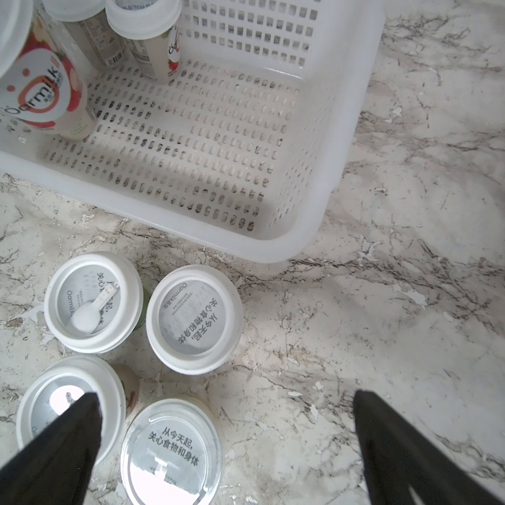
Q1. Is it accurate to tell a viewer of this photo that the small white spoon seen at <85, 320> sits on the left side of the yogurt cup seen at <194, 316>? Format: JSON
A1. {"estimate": "yes"}

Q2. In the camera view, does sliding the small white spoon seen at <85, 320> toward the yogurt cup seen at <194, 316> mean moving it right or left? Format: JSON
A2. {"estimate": "right"}

